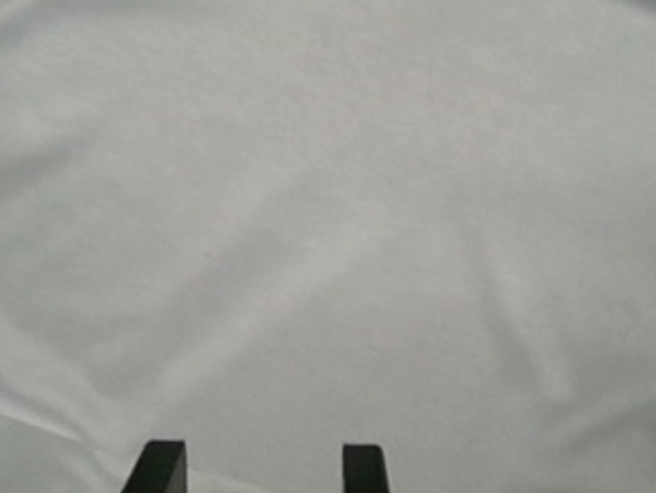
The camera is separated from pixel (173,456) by sixteen centimetres.
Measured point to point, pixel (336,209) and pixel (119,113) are twelve centimetres apart.
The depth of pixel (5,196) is forty-four centimetres.
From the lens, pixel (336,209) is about forty-five centimetres away.
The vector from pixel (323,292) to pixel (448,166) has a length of nine centimetres.
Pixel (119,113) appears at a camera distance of forty-four centimetres.
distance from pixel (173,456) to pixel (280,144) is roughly thirty centimetres
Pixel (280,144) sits forty-five centimetres from the camera.
